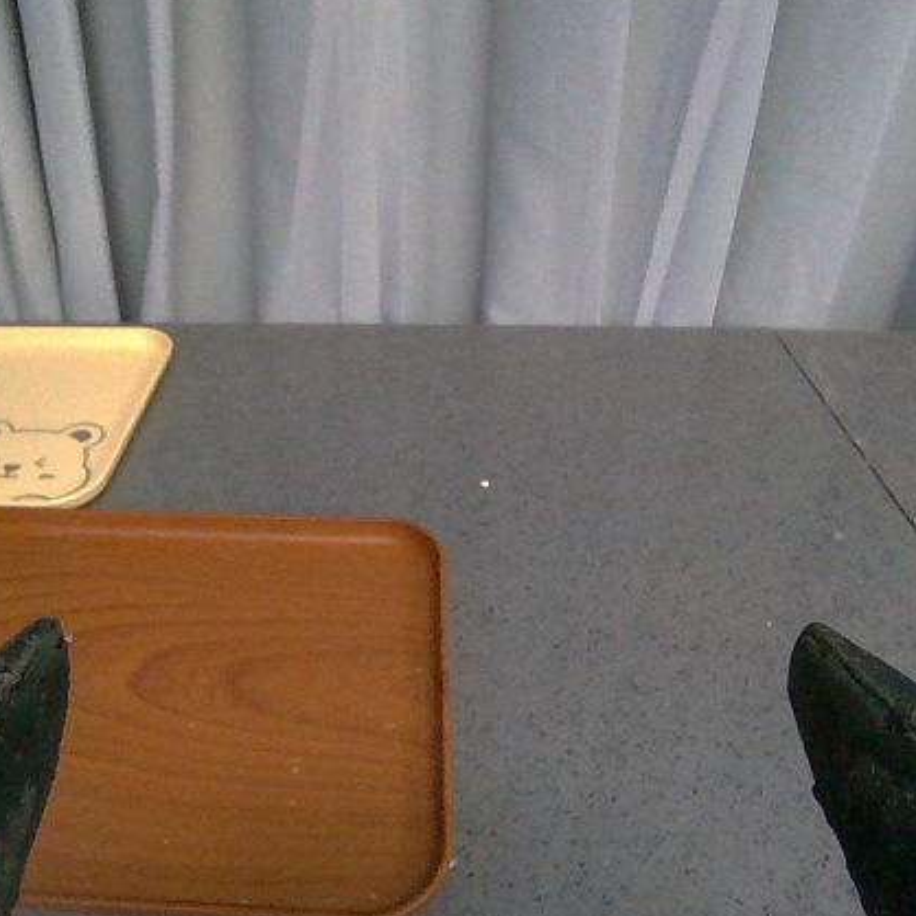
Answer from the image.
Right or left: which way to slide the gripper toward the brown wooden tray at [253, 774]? Left for the brown wooden tray at [253, 774].
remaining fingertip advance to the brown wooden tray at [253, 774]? 0.172 m more.
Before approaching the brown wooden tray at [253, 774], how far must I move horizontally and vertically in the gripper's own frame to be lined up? Move 0.053 m to the left and 0.231 m down.
